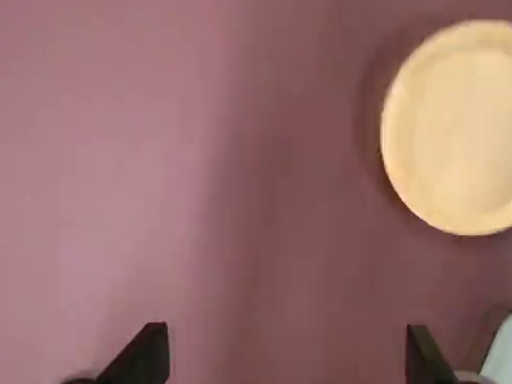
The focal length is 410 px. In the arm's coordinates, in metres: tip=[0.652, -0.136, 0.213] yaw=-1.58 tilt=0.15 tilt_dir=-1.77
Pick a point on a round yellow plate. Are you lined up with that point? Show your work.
Round yellow plate: at (479, 121)
Spot straight below the gripper: (270, 218)
Offset right in the image ≈ 0.194 m
Offset up in the image ≈ 0.088 m
Image right, in the arm's axes = (cos(yaw), sin(yaw)) = (cos(-1.58), sin(-1.58)) = (-0.009, -1.000)
Image up, in the arm's axes = (-sin(yaw), cos(yaw)) = (1.000, -0.009)
Move = offset right * image right + offset up * image up = 0.194 * (-0.009, -1.000) + 0.088 * (1.000, -0.009) = (0.086, -0.195) m
Goal = tip + move = (0.652, -0.136) + (0.086, -0.195) = (0.738, -0.331) m
Length of the move = sqrt(0.086^2 + (-0.195)^2) = 0.213 m
Lined up (within 0.02 m)? 0.213 >= 0.02, so no
